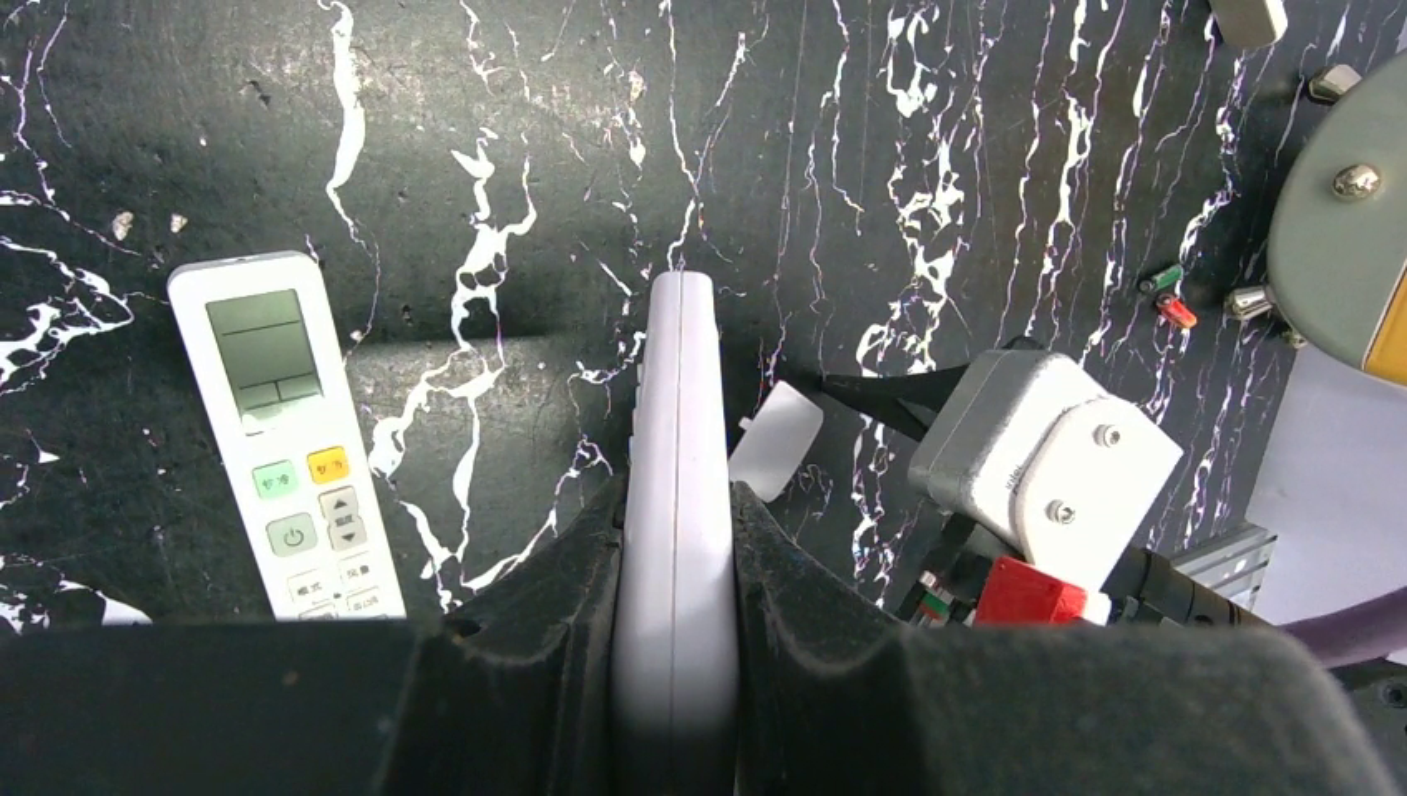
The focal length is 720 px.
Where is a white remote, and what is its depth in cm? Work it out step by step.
Location: (677, 483)
Opposite edges: (624, 533), (730, 533)
Apparent size = 730 - 624 = 106 px
Physical size: about 1.6 cm
Depth = focal length * physical size / apparent size = 720 * 1.6 / 106 = 10.9 cm
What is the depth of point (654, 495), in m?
0.112
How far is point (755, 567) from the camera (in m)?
0.099
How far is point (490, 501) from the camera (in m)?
0.260
